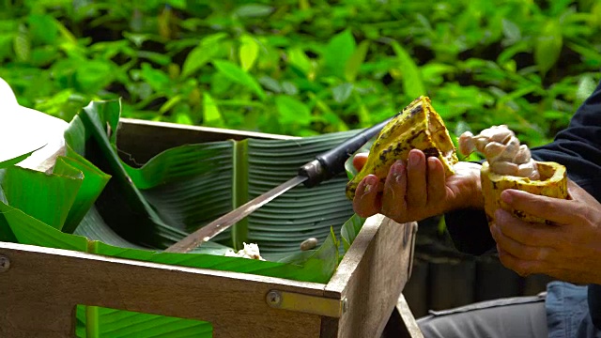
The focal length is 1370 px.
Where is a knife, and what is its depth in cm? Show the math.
Position in the image: (303, 175)
Endpoints: (166, 252), (392, 118)
Size in pixels = √((392 - 166)² + (252 - 118)²) = 263 px
Real size ≈ 37.0 cm
Depth = focal length · real size / size in pixels = 1370 · 37.0 / 263 = 192.7 cm
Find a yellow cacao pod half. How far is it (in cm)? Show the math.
Position in the image: (406, 140)
Endpoints: (346, 184), (442, 121)
Size in pixels = √((442 - 346)² + (184 - 121)²) = 115 px
Real size ≈ 13.8 cm
Depth = focal length · real size / size in pixels = 1370 · 13.8 / 115 = 164.4 cm
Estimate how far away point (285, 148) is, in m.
2.067
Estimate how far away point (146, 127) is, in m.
2.124
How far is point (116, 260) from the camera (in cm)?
155.0
